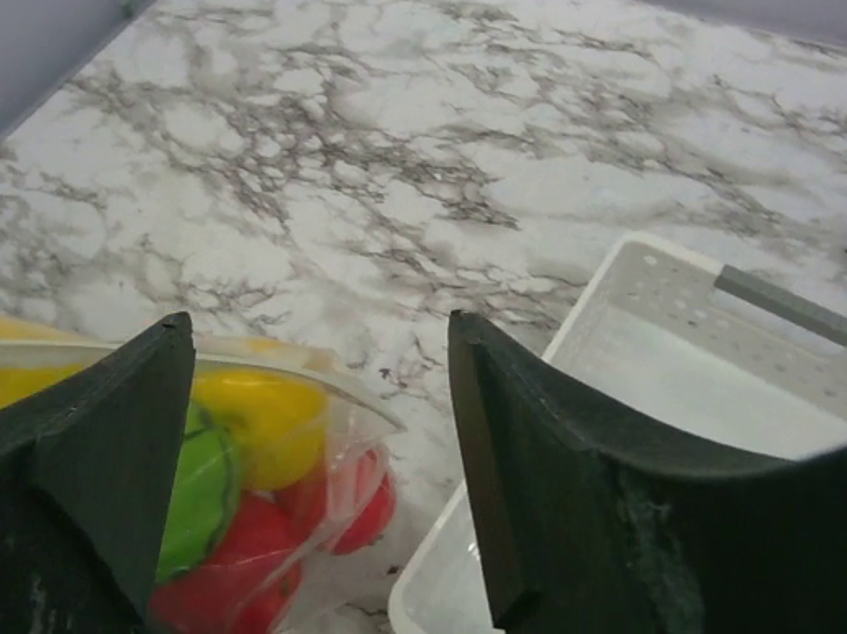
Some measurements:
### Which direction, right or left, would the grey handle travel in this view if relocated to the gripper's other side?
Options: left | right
left

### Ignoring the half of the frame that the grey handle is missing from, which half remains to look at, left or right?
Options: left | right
right

